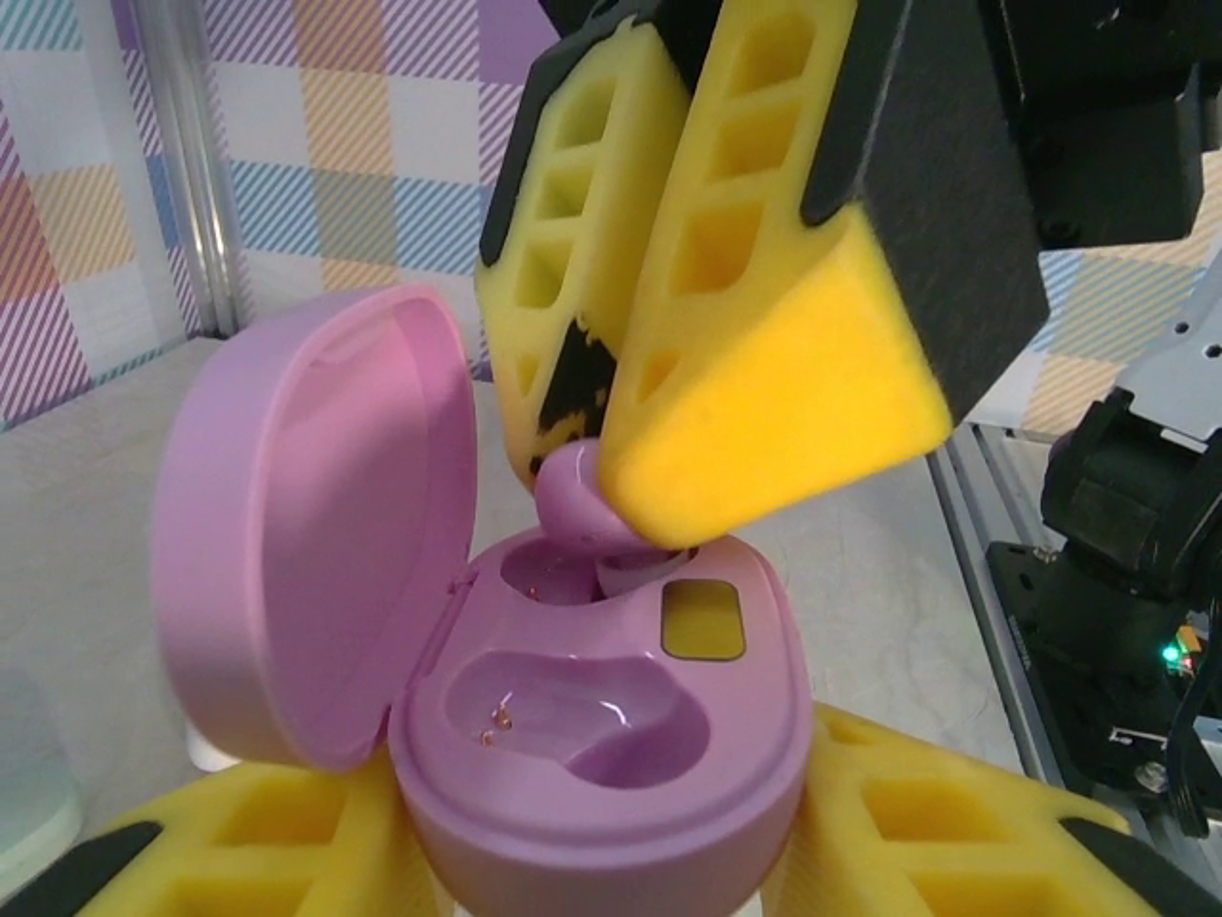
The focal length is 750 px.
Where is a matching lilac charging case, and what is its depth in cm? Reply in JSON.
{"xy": [333, 629], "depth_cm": 7.1}
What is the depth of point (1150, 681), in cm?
39.2
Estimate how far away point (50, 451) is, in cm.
54.9
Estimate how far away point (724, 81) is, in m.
0.08
